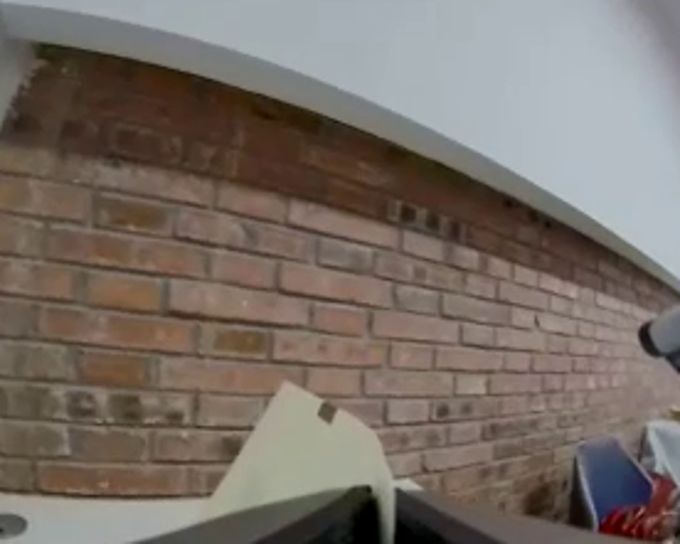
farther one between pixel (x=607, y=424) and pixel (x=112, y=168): Pixel (x=607, y=424)
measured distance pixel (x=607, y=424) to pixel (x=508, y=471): 64.0 centimetres
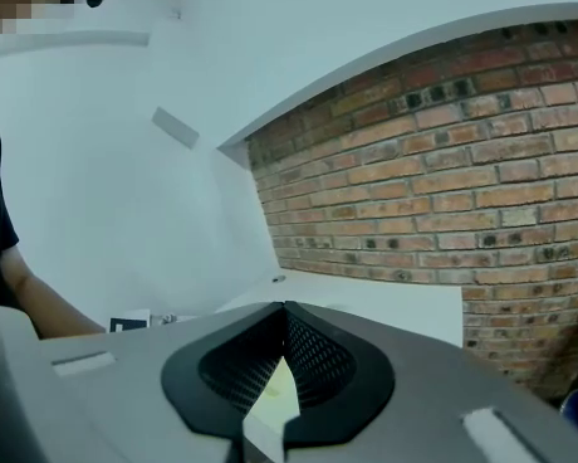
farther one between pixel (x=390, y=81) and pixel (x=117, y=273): Pixel (x=117, y=273)
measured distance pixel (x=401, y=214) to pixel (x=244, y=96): 66.2 centimetres
